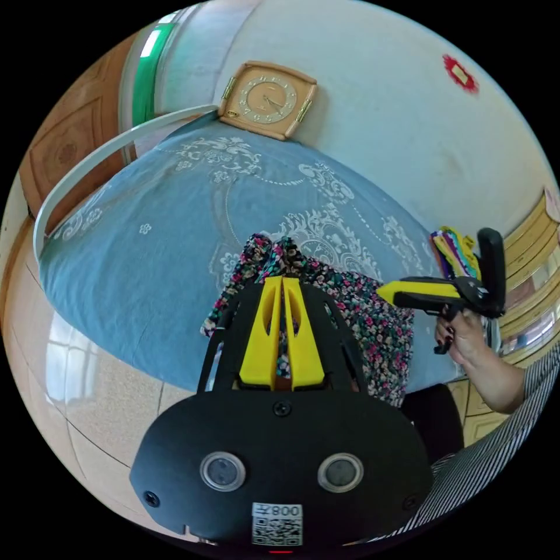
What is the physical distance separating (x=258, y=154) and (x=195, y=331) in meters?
0.548

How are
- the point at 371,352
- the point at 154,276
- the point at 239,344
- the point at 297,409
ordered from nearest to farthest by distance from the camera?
the point at 297,409, the point at 239,344, the point at 154,276, the point at 371,352

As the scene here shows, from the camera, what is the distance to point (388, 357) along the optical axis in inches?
9.71

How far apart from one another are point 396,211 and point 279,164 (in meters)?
0.654

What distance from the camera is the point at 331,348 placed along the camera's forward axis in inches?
2.87

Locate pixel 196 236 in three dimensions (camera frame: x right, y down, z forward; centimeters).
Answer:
(-14.3, -8.2, 24.2)

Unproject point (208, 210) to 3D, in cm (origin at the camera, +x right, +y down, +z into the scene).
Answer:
(-14.0, -14.2, 27.3)

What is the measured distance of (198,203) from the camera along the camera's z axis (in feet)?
0.891

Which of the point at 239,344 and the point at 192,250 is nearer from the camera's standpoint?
the point at 239,344

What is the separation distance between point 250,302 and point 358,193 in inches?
27.28

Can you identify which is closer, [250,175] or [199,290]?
[199,290]

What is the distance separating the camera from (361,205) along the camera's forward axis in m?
0.531

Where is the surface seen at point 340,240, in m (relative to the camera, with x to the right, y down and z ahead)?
(0.141, -0.112, 0.379)

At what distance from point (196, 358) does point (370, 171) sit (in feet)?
3.411

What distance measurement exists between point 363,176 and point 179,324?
3.316ft

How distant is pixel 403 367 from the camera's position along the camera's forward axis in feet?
0.814

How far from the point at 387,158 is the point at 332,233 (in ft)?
2.331

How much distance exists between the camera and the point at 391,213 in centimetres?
63.5

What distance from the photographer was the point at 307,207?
15.20 inches

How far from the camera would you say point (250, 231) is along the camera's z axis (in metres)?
0.288

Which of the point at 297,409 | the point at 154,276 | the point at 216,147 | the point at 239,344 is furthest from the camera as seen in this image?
the point at 216,147

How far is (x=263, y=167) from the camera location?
408 mm

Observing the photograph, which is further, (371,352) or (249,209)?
(249,209)
